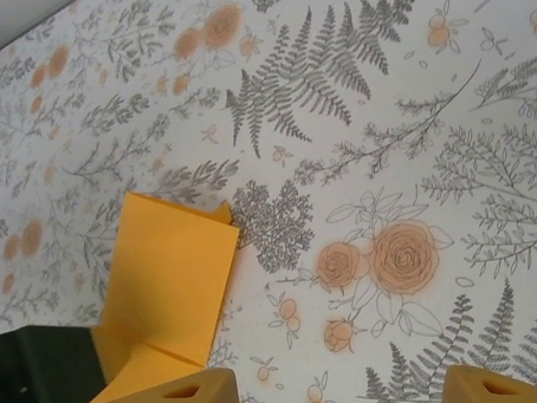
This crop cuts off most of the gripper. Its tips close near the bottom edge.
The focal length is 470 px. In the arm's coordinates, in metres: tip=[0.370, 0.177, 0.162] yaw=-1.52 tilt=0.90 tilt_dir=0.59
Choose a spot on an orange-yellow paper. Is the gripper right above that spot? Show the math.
Orange-yellow paper: pixel (175, 251)
Going straight down, the gripper lands at: (512, 370)
Error right in the image ≈ -0.210 m
Error up in the image ≈ 0.077 m
Image right, in the arm's axes = (cos(yaw), sin(yaw)) = (cos(-1.52), sin(-1.52)) = (0.051, -0.999)
Image up, in the arm's axes = (-sin(yaw), cos(yaw)) = (0.999, 0.051)
Move = error right · image right + error up · image up = -0.210 · (0.051, -0.999) + 0.077 · (0.999, 0.051) = (0.066, 0.214) m
New position = tip + move = (0.370, 0.177) + (0.066, 0.214) = (0.436, 0.391) m
Distance to move = √(0.066² + 0.214²) = 0.224 m
Lined up (within 0.02 m)? 0.224 ≥ 0.02, so no
